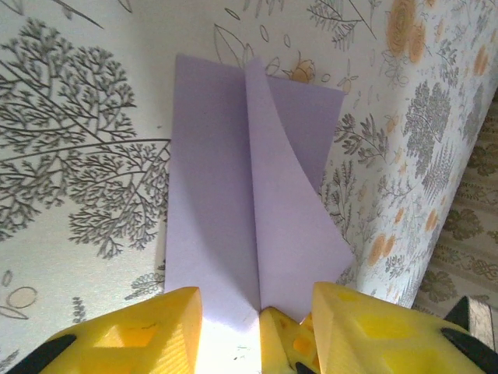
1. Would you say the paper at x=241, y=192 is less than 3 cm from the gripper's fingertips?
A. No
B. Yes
A
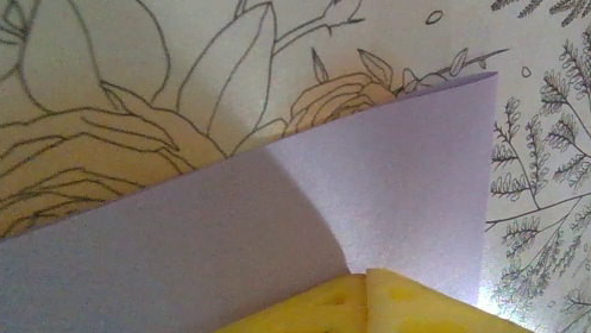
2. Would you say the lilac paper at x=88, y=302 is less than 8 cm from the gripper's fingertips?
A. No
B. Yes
B
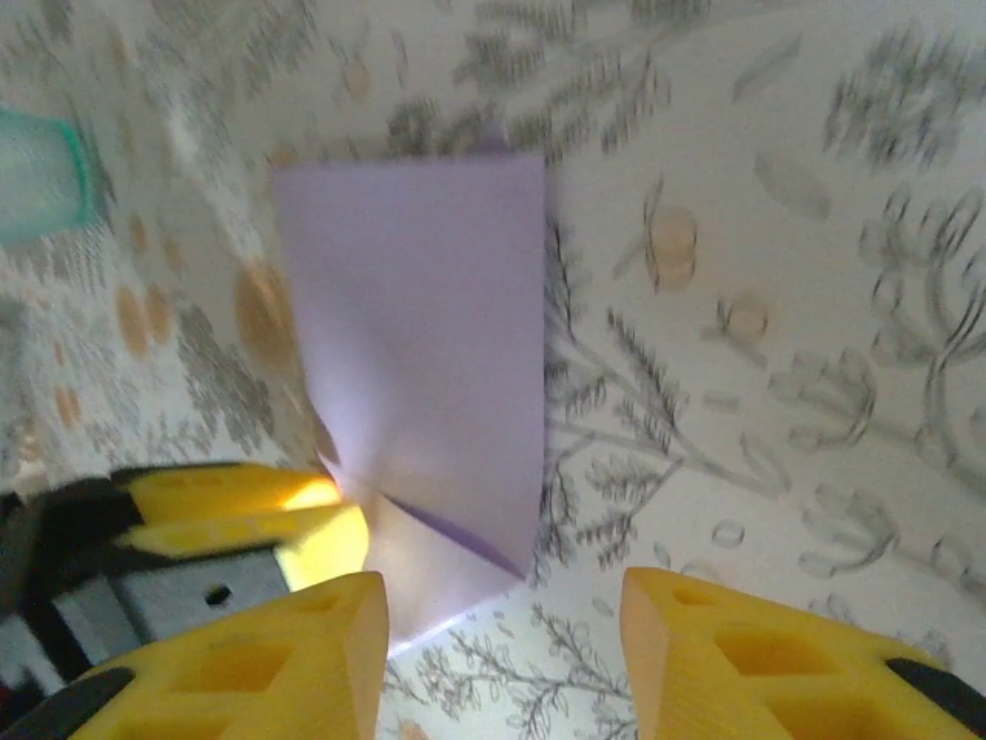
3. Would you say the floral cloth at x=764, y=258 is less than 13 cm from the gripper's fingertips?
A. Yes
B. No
A
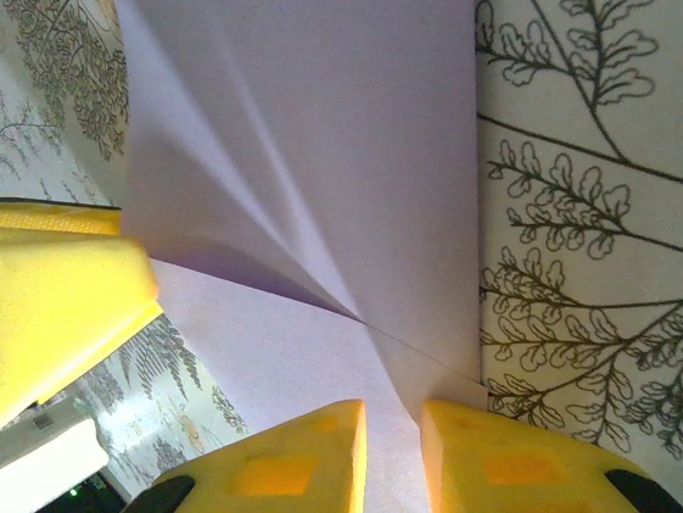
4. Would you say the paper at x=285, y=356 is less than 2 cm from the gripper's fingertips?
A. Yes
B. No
B
